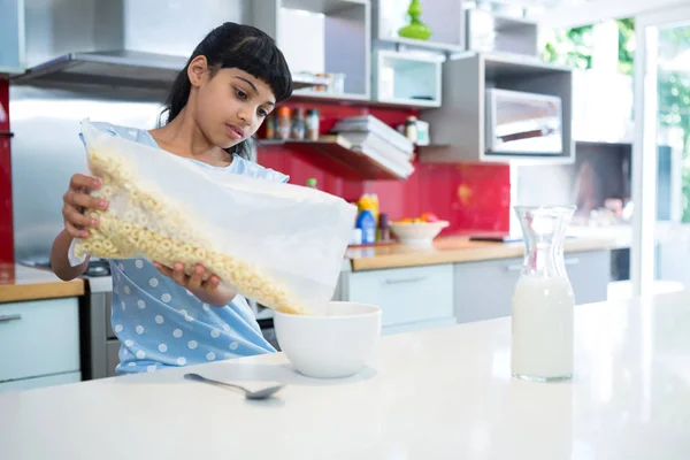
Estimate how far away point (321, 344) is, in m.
0.958
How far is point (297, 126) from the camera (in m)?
3.098
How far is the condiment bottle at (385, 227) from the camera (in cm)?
345.3
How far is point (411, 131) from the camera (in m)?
3.516
